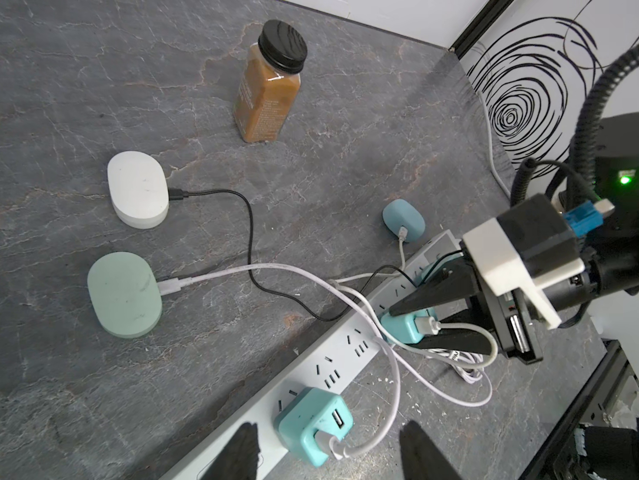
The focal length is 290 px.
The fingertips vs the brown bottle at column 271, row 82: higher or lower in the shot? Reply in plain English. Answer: The fingertips are lower in the shot.
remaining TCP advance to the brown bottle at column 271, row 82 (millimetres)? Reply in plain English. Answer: The fingertips would draw level with the brown bottle at column 271, row 82 after a forward move of 247 millimetres.
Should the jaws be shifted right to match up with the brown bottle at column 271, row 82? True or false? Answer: False.
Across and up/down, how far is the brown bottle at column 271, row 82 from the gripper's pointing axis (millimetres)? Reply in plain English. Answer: To center the brown bottle at column 271, row 82 on the tool axis, the gripper moves 52 millimetres to the left and 106 millimetres up.
